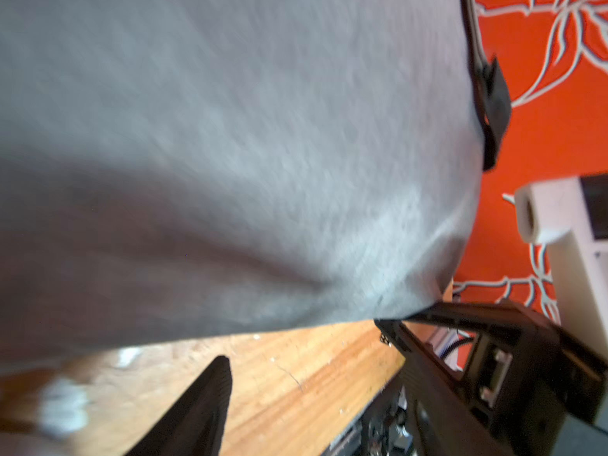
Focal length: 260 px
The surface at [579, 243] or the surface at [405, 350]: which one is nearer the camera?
surface at [579, 243]
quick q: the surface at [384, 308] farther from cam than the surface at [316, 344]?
Nope.
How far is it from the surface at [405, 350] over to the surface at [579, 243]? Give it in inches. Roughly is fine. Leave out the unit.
4
